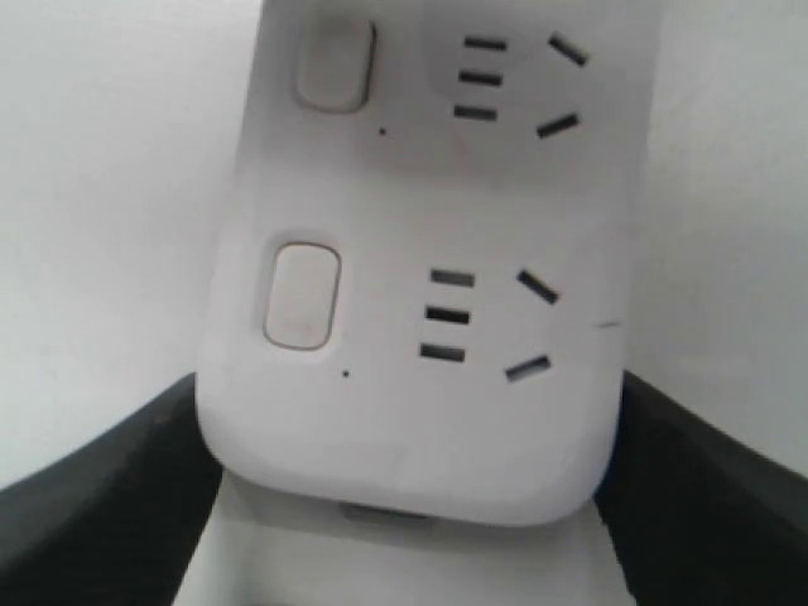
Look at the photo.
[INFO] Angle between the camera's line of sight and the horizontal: 85 degrees
